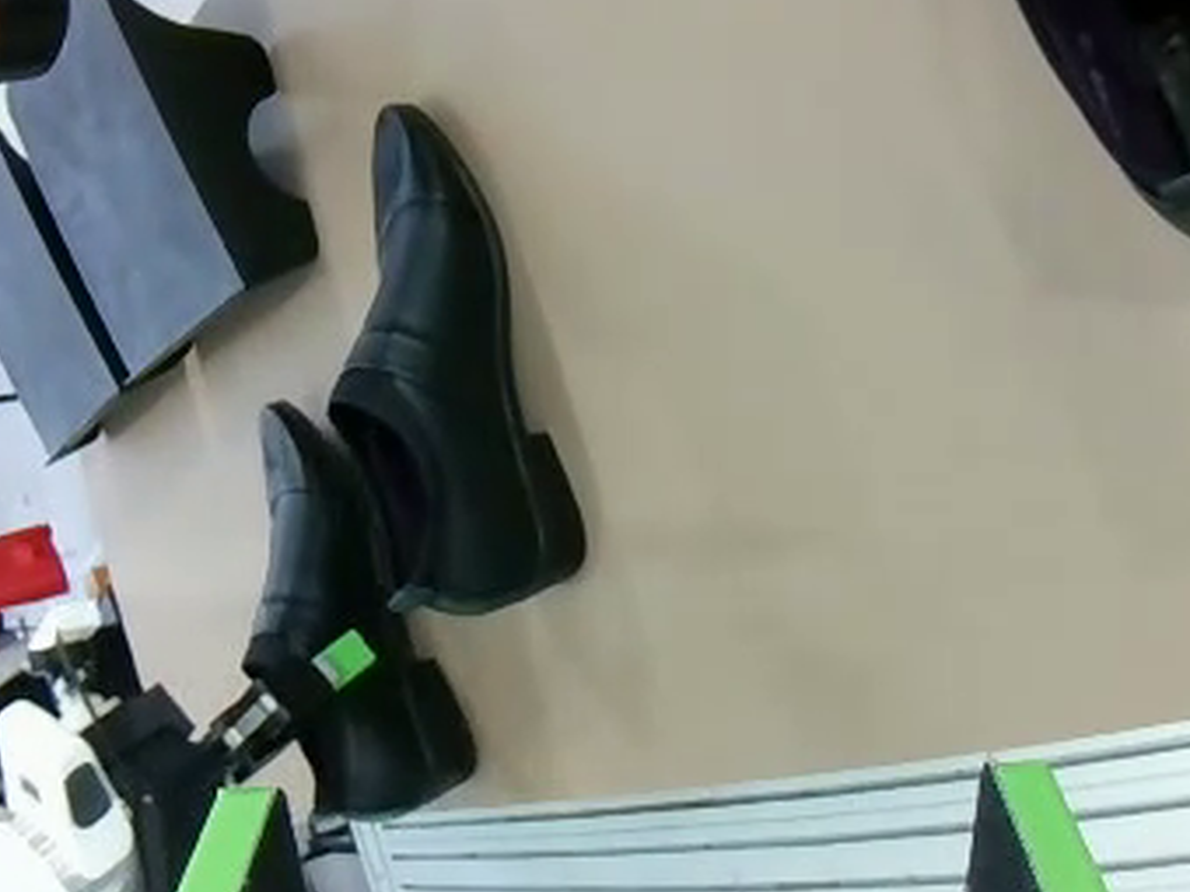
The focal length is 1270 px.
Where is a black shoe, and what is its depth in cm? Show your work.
Position in the image: (470, 487)
Edges: (333, 389), (508, 338)
Size in the image = sqrt((508 - 333)**2 + (389 - 338)**2) = 182 px
Real size ~ 9.3 cm
Depth = focal length * real size / size in the image = 1270 * 9.3 / 182 = 64.9 cm
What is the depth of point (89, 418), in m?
0.987
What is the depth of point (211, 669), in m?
1.036
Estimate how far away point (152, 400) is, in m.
1.029
